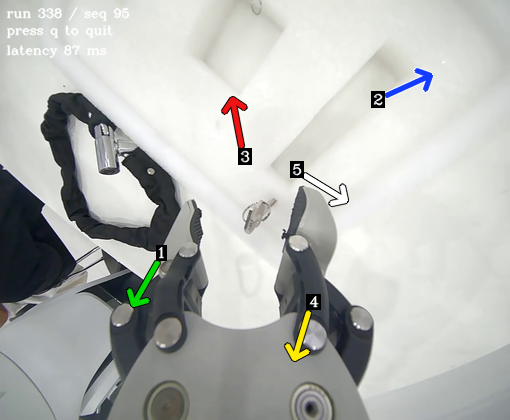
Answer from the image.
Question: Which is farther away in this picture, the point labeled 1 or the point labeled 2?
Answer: The point labeled 2

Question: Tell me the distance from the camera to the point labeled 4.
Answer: 5.2 cm

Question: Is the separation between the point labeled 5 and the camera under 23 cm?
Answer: Yes

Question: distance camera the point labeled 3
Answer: 13.2 cm

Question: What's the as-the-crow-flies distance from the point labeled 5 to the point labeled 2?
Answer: 8.5 cm

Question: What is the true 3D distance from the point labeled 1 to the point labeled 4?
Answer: 6.0 cm

